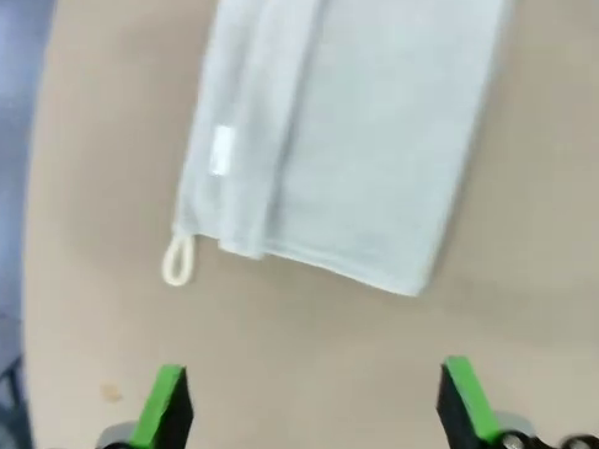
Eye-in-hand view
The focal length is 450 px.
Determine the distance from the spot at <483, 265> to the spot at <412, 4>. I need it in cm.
16.7

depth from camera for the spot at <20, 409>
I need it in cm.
113.9

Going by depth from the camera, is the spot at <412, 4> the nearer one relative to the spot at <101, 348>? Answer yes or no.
yes

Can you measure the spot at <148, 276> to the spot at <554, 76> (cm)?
30.4

